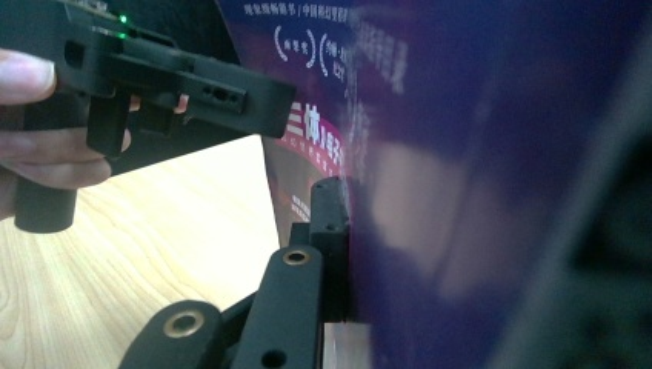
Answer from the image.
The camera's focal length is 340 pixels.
[request] Please estimate how far pixel x=223, y=100 lies from pixel x=139, y=177. I need it in metres.
[reply] approximately 0.424 m
[request] Figure out whether pixel x=139, y=177 or pixel x=28, y=120 is nearer the camera.
[reply] pixel x=28, y=120
[request] Depth of pixel x=157, y=26 from the viewer, in metres?
[reply] approximately 1.068 m
[request] In the actual world, pixel x=206, y=291 is how far from pixel x=28, y=120, in metres?
[reply] approximately 0.209 m
[request] Depth of pixel x=26, y=156 from the viewer, in metres?
[reply] approximately 0.148 m
[request] which one closer to camera, pixel x=222, y=236 or pixel x=206, y=291?
[reply] pixel x=206, y=291
[request] At what distance from the camera does pixel x=223, y=100 appear, in metres?
[reply] approximately 0.142 m
